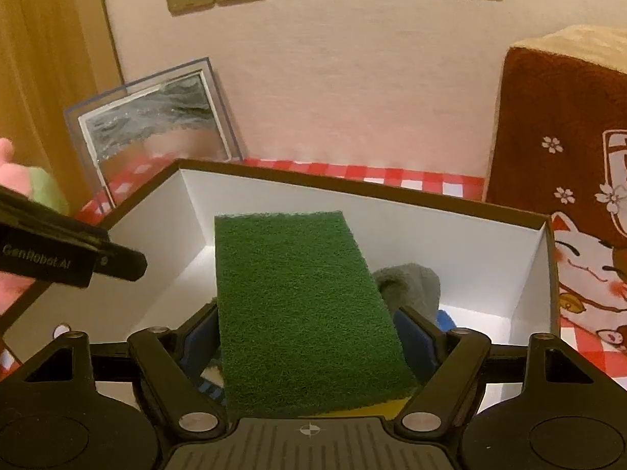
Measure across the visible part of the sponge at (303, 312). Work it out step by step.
Physical size ≈ 6.0 cm
Endpoints: (219, 318), (386, 307)
Apparent size = √((386 − 219)² + (318 − 307)²) = 167 px
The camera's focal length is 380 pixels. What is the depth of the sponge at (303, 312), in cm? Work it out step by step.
Depth = focal length × physical size ÷ apparent size = 380 × 6.0 ÷ 167 = 13.7 cm
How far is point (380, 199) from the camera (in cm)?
28.6
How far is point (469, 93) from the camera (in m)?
0.426
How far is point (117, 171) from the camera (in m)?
0.460
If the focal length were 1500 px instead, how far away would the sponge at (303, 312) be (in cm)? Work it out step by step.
Depth = focal length × physical size ÷ apparent size = 1500 × 6.0 ÷ 167 = 53.9 cm
